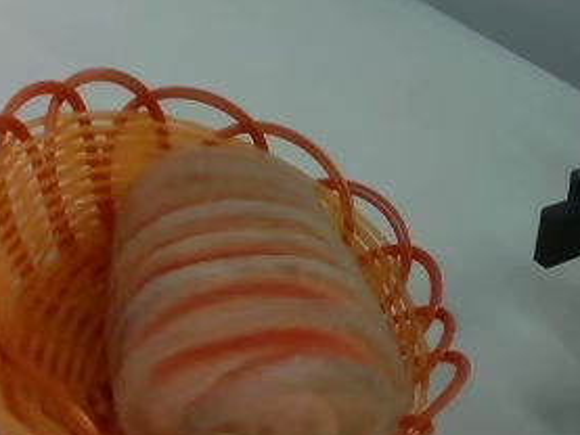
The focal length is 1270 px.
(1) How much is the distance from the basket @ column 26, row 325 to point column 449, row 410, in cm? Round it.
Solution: about 15 cm
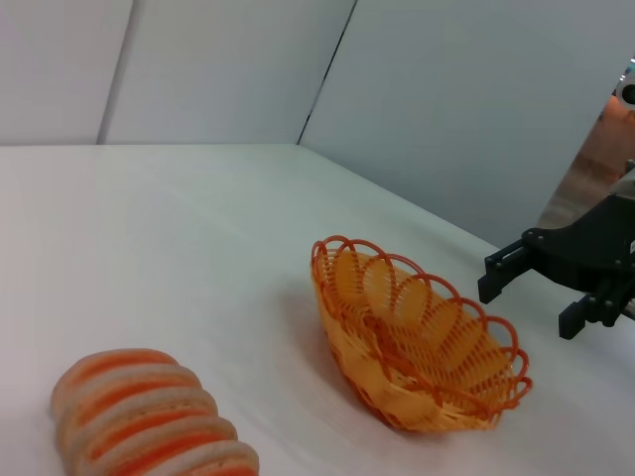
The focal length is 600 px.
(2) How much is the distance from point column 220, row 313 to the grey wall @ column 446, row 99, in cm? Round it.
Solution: about 58 cm
